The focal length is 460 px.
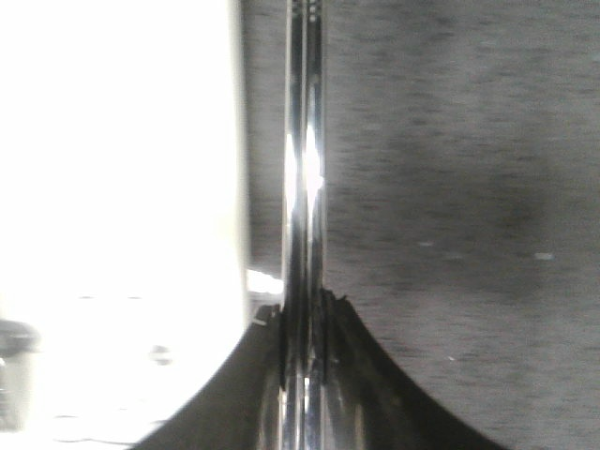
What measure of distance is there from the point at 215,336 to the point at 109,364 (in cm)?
5.1

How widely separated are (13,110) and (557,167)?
0.236 metres

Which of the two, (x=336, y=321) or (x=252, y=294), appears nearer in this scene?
(x=336, y=321)

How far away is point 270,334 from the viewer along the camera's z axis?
96mm

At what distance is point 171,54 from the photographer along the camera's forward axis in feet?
0.649

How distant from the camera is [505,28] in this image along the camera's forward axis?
195mm

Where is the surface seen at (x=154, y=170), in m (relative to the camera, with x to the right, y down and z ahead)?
(-0.063, -0.019, 0.204)

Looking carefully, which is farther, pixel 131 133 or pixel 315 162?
pixel 131 133

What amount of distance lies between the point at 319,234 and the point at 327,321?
9.2cm

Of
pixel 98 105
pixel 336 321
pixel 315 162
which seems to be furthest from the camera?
pixel 98 105

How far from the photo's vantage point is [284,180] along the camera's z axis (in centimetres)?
19.9

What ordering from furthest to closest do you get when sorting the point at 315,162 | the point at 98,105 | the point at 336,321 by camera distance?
1. the point at 98,105
2. the point at 315,162
3. the point at 336,321

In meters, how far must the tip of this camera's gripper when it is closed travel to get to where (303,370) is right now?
0.008

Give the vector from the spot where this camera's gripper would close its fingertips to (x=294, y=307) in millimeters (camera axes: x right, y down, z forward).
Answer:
(-4, -8, 2)

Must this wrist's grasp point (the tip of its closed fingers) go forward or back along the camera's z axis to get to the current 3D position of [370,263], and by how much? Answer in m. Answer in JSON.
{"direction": "forward", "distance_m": 0.090}

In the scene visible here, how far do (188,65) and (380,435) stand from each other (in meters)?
0.174

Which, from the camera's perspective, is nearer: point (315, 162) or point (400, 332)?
point (315, 162)

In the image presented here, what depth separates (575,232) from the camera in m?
0.203

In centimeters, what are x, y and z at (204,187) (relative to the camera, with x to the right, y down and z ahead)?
(-4.1, -1.2, 20.4)

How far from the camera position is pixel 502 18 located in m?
0.195

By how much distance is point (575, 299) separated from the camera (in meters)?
0.206

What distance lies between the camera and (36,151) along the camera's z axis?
0.667 ft

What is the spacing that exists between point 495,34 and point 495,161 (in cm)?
5.3

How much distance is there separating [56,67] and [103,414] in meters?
0.158

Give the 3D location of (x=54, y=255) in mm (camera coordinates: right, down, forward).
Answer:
(-108, 18, 208)

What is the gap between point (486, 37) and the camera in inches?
7.70

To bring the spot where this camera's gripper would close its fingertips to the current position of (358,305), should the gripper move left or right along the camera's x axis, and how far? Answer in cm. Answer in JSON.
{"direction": "right", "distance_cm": 2.5}
